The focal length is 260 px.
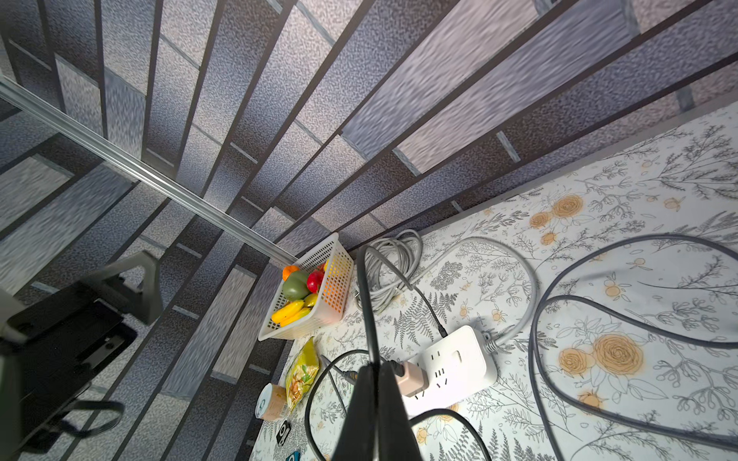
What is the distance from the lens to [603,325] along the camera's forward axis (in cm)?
29.1

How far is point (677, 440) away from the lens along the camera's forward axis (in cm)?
21.7

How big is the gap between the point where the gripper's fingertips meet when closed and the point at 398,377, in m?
0.306

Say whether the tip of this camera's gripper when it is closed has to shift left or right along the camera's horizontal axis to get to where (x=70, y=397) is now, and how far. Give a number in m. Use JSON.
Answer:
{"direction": "left", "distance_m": 0.220}

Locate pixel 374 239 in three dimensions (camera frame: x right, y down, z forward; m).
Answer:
(0.007, 0.019, 0.773)

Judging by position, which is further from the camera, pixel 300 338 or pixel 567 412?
pixel 300 338

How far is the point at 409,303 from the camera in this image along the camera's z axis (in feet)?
1.776

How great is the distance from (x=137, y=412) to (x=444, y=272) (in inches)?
31.69

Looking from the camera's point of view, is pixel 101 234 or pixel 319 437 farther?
pixel 101 234

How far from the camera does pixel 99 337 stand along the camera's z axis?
8.87 inches

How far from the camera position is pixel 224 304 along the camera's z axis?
2.699ft

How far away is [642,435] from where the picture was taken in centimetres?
23.2

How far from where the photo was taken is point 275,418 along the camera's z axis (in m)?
0.664

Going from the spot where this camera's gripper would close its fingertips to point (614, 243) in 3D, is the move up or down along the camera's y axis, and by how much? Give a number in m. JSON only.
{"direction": "up", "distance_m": 0.038}

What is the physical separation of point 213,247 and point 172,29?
1.896 ft

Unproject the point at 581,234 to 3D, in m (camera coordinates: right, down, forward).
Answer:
(0.290, 0.002, 0.358)

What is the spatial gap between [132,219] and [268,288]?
1.417ft

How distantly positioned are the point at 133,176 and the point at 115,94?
0.253 m

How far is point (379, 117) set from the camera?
1.602 ft

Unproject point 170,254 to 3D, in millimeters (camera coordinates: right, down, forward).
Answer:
(-608, 62, 773)

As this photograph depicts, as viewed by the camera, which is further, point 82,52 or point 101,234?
point 101,234

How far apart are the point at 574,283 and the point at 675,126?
25.1cm

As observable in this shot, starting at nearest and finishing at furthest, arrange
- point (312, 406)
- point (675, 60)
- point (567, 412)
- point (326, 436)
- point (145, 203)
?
point (567, 412), point (675, 60), point (326, 436), point (312, 406), point (145, 203)

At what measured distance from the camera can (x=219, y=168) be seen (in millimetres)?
712

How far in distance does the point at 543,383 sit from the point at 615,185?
0.269 m

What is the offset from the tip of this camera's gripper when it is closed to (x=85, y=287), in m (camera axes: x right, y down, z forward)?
(-0.257, -0.005, 0.135)

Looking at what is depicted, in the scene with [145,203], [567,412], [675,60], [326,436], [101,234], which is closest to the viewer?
[567,412]
